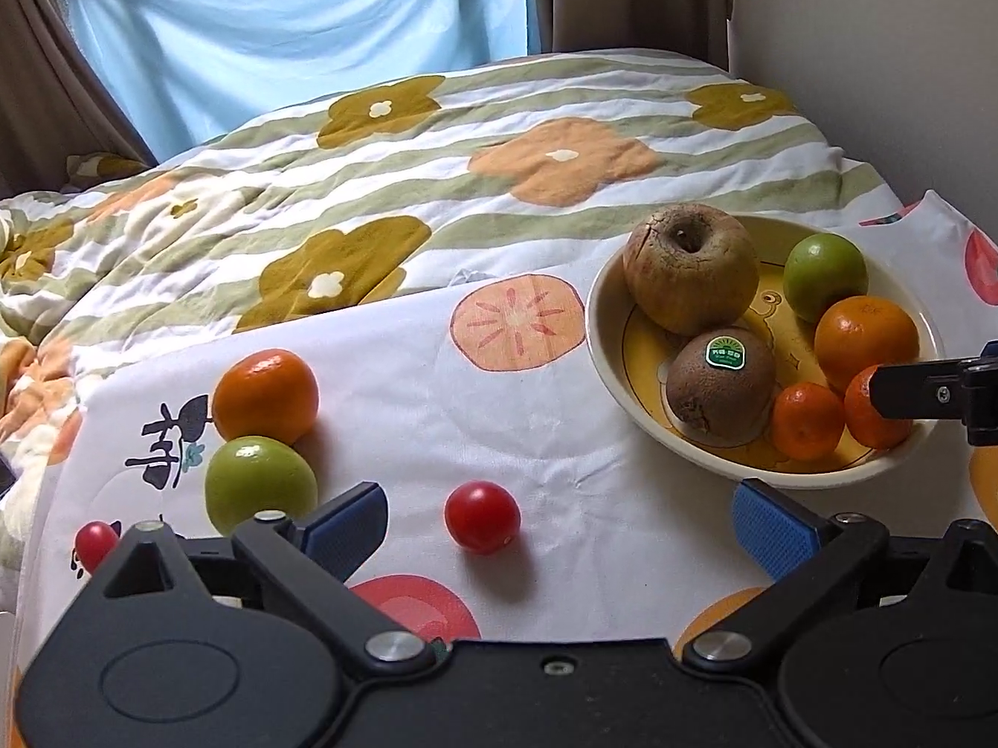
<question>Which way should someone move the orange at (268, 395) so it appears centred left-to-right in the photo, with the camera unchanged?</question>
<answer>right</answer>
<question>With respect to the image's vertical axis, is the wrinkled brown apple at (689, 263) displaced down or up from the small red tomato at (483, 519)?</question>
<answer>up</answer>
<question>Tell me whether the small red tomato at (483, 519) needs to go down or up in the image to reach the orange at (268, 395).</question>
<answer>up</answer>
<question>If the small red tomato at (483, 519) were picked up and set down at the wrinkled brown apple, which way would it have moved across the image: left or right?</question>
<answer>right</answer>
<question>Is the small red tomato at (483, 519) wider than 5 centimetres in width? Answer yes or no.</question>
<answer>no</answer>
